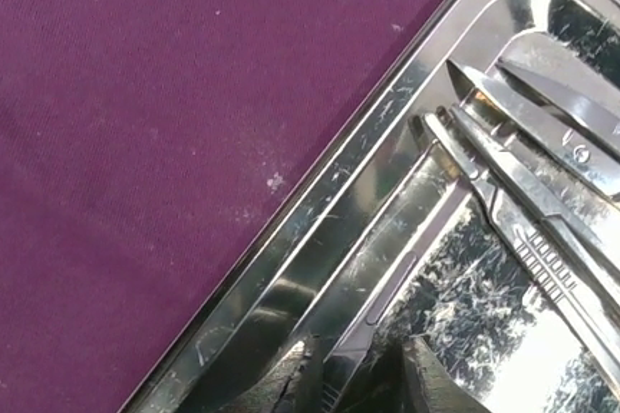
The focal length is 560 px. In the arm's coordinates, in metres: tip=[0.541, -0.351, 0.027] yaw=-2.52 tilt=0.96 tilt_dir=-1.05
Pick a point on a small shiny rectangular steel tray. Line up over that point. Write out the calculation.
Small shiny rectangular steel tray: pixel (382, 253)
Going straight down, the gripper lands at: (361, 342)
Error right in the image ≈ 0.005 m
Error up in the image ≈ 0.025 m
Image right, in the arm's axes = (cos(yaw), sin(yaw)) = (cos(-2.52), sin(-2.52)) = (-0.813, -0.582)
Image up, in the arm's axes = (-sin(yaw), cos(yaw)) = (0.582, -0.813)
Move = error right × image right + error up × image up = 0.005 × (-0.813, -0.582) + 0.025 × (0.582, -0.813) = (0.010, -0.023) m
Target = tip + move = (0.541, -0.351) + (0.010, -0.023) = (0.551, -0.374) m
Length of the move = √(0.010² + (-0.023)²) = 0.025 m
Lined up before the move (within 0.02 m)? 0.025 ≥ 0.02, so no
